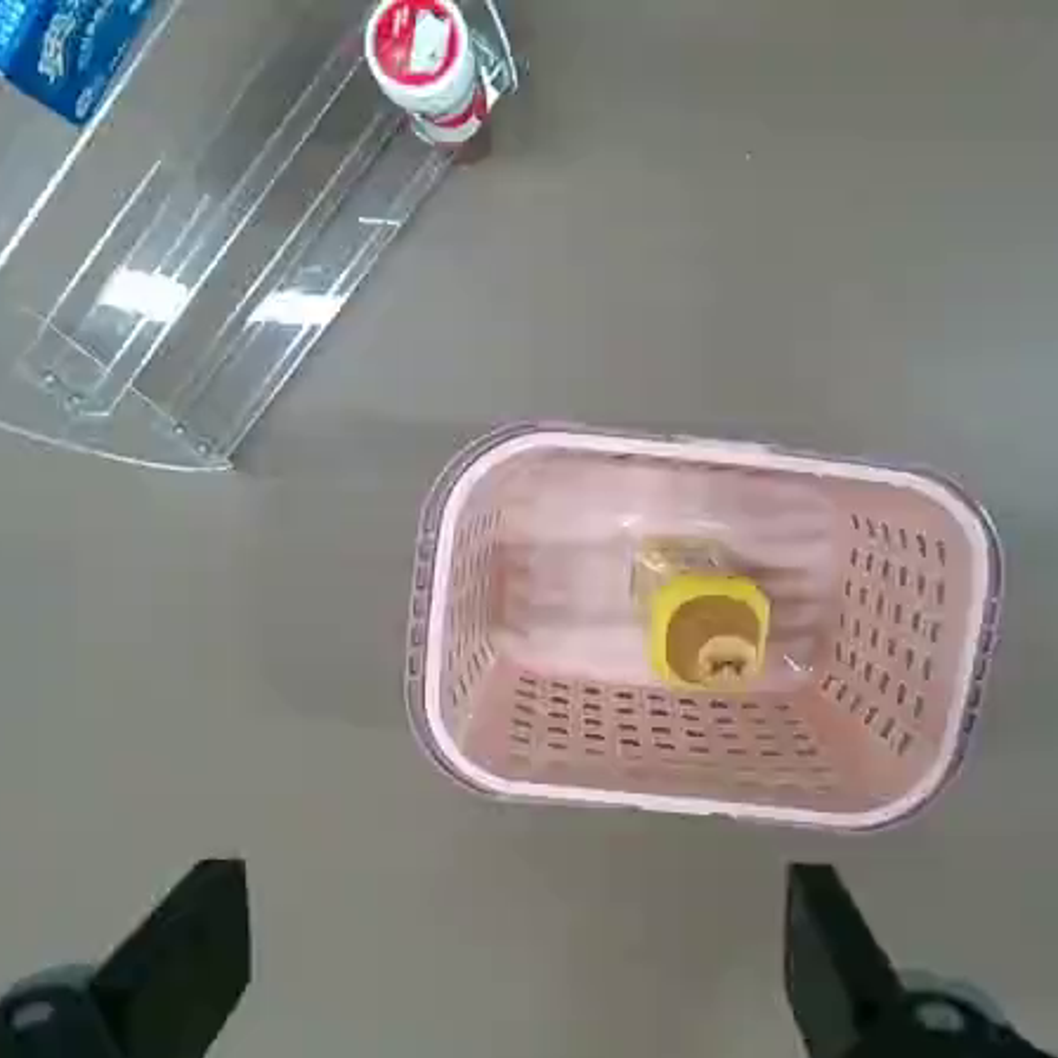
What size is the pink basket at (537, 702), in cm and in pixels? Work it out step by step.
Real span: about 29.7 cm
Edges: (414, 601), (988, 655)
Span in pixels = sqrt((988 - 414)^2 + (655 - 601)^2) = 577 px
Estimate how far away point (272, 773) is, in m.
0.666
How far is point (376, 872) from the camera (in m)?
0.682
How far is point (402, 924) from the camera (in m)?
0.689
